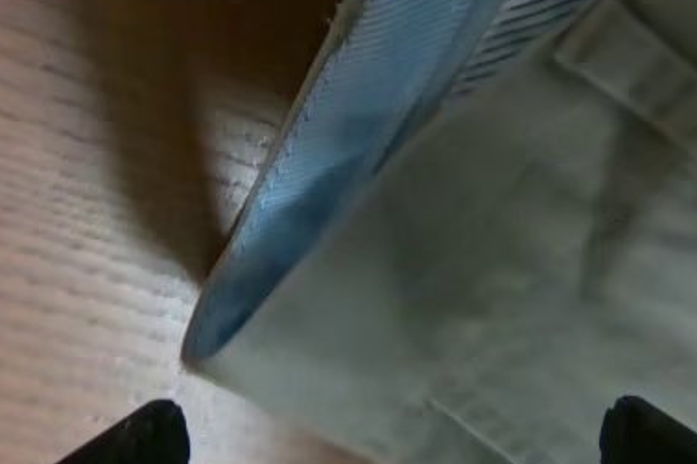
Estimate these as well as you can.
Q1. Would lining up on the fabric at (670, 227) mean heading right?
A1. Yes.

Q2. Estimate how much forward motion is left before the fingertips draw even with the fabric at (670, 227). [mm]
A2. Around 28 millimeters.

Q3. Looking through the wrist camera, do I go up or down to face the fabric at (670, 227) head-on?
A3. Up.

